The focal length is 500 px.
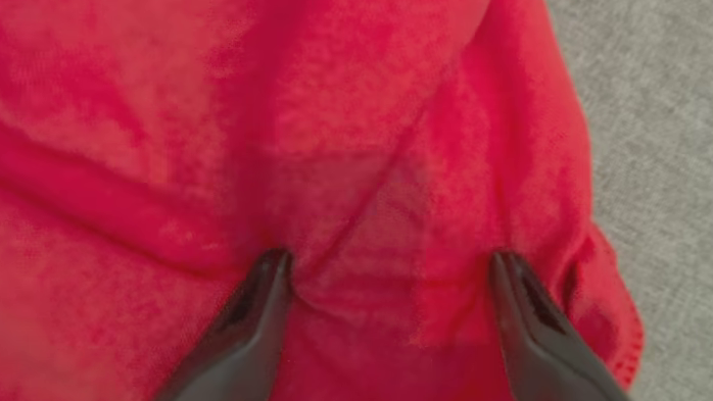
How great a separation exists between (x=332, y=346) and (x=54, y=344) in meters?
0.06

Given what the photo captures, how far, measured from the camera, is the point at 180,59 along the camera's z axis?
10.0cm

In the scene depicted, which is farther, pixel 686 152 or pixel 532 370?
pixel 686 152

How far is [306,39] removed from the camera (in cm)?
9.6

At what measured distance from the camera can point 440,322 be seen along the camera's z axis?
0.10 meters

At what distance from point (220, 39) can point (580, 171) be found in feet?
0.25

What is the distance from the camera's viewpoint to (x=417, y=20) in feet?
0.31

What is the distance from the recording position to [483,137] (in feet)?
0.33

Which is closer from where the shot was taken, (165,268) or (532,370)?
(532,370)

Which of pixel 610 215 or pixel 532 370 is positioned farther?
pixel 610 215

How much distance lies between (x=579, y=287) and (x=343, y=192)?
0.05 metres

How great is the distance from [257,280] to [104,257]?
3.3 cm

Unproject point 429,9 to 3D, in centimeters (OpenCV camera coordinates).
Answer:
(1.4, -3.5, 9.4)

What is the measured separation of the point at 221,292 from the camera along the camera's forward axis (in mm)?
101

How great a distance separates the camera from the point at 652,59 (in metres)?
0.10

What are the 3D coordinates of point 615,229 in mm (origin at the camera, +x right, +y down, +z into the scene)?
(53, 6, 100)

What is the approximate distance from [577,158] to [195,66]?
0.08 m

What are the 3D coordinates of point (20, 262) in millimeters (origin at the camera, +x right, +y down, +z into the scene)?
(-66, 12, 98)

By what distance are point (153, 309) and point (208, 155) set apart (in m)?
0.03

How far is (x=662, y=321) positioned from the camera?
0.10 meters

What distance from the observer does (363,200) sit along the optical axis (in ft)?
0.32
